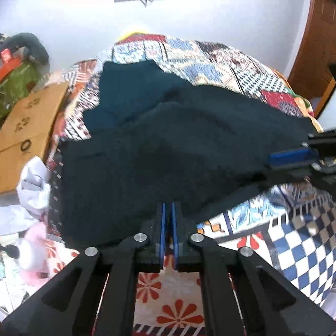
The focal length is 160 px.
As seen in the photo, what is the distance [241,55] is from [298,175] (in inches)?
26.62

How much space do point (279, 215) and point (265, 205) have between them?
0.019m

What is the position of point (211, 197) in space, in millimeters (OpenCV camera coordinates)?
(42, 29, 150)

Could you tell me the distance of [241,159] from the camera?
0.539 feet

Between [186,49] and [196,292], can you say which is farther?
[186,49]

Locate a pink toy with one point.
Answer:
[33, 248]

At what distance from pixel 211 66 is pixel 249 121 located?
0.294 metres

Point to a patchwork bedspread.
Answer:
(219, 62)

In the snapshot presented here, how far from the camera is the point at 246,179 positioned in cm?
15.0

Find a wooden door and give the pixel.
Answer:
(323,52)

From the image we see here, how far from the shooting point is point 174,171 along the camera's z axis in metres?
0.178

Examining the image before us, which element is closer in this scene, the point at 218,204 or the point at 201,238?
the point at 201,238

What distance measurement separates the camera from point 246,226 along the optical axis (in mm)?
125

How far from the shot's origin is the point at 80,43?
914 millimetres

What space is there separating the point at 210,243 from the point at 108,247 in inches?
5.31

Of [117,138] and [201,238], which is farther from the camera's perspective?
[117,138]

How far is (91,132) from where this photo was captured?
1.004 ft

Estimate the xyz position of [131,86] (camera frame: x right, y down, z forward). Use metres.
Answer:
(-0.094, -0.213, 0.375)

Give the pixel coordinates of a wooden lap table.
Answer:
(23, 134)

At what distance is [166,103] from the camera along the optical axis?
0.260 metres

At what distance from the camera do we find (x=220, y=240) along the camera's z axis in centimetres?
12.3
